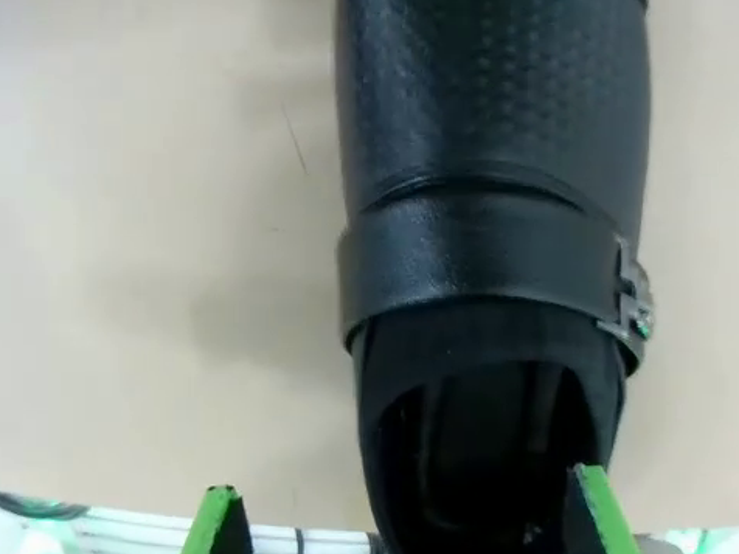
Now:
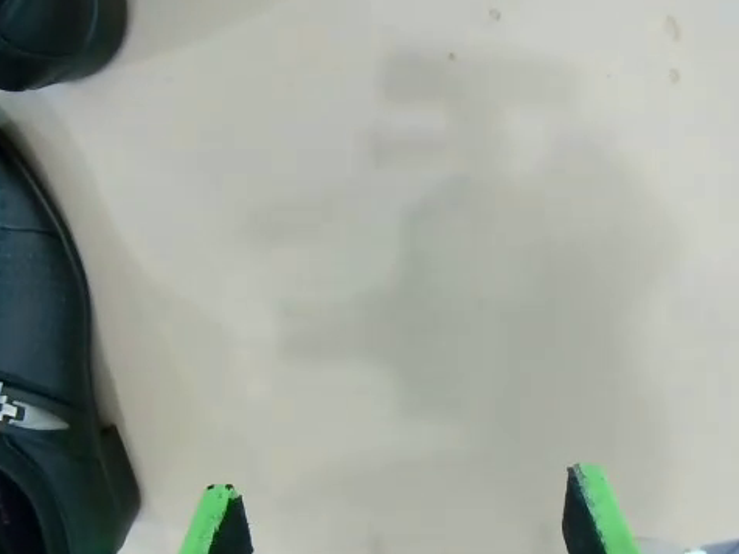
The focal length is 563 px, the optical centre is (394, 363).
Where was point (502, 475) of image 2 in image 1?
out of view
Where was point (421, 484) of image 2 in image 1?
out of view
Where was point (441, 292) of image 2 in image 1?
out of view
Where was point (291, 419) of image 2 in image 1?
out of view
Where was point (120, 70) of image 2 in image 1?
out of view
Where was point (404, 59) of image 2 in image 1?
out of view
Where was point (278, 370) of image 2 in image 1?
out of view
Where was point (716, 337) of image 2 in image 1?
out of view
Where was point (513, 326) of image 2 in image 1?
out of view
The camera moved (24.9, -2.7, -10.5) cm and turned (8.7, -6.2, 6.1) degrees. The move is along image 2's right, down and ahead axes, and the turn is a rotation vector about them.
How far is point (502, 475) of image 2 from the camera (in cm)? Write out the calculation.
Match in image 1: out of view, so can't triangulate
Depth ~ 28.7 cm
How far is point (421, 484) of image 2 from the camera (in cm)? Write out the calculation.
Match in image 1: out of view, so can't triangulate
Depth ~ 29.4 cm
